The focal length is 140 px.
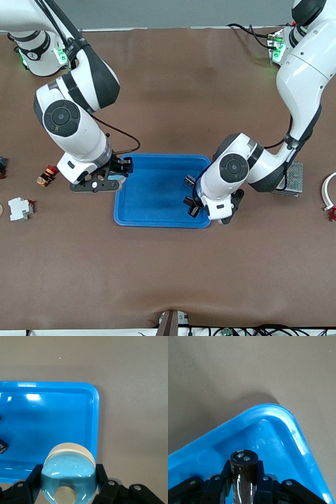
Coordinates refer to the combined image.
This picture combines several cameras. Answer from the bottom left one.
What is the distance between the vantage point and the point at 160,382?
325mm

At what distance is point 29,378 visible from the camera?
13.38 inches

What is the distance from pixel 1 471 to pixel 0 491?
1.077 ft

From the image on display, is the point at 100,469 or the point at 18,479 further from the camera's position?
the point at 18,479

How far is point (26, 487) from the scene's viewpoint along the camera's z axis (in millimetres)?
106

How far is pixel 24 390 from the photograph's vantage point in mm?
336

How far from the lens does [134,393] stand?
1.087 feet

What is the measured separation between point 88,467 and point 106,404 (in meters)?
0.23

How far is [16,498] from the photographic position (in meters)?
0.09

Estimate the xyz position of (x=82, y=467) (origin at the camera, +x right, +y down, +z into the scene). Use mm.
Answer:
(-1, 44, 126)

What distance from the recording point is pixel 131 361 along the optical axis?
0.32 meters

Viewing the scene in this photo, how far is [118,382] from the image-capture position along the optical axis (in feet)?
1.08

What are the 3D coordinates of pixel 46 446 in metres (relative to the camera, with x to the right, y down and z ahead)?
(-0.102, 0.070, 0.359)

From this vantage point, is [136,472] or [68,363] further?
[136,472]

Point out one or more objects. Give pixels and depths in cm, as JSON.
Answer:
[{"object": "blue bell", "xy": [69, 475], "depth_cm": 12.1}]

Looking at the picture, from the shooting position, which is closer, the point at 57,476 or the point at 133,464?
the point at 57,476

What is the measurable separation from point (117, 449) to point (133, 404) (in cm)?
12.1

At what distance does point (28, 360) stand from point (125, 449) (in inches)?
13.15
